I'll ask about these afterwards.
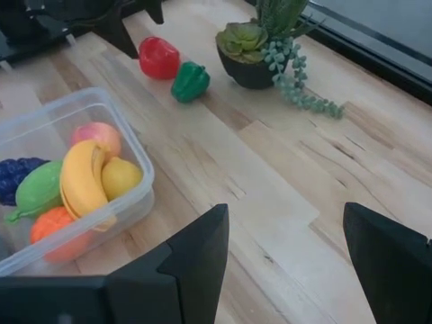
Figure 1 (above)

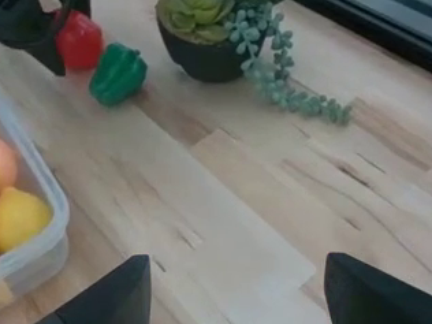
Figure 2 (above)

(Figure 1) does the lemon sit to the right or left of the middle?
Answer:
left
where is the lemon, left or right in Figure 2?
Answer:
left
